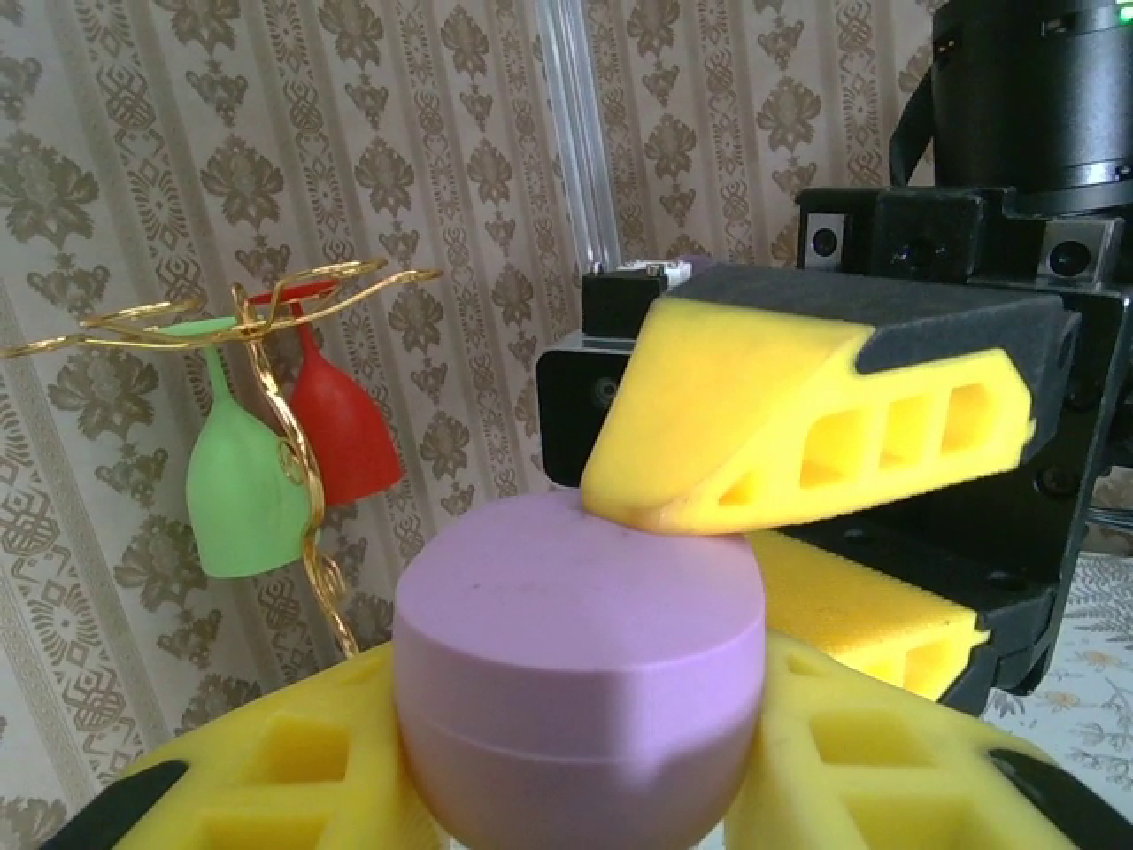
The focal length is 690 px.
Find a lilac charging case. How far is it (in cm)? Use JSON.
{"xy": [579, 654], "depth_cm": 5.9}
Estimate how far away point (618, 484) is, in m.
0.088
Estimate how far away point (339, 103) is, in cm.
62.3
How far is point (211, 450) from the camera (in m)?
0.459
